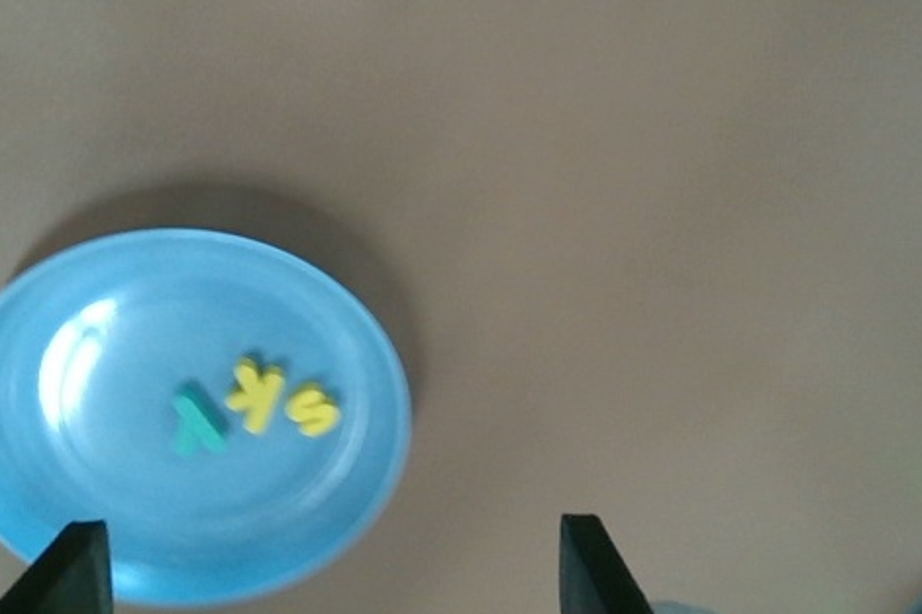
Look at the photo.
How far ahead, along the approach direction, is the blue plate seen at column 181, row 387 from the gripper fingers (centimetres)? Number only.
17.9

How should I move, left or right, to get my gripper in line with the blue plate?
left

